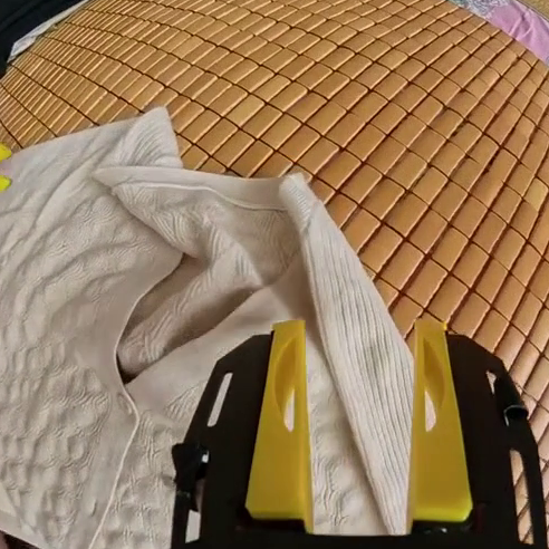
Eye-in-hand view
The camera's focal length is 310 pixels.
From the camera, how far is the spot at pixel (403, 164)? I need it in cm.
approximately 25.6 cm
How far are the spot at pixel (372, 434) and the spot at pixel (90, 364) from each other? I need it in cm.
approximately 22.8 cm
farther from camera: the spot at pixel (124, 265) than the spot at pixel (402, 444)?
yes
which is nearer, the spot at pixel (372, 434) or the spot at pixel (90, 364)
the spot at pixel (372, 434)
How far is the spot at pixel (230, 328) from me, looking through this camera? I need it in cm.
approximately 22.9 cm
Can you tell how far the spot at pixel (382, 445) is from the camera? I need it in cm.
approximately 18.6 cm
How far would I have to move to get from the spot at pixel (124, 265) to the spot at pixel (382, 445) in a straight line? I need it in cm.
approximately 24.4 cm
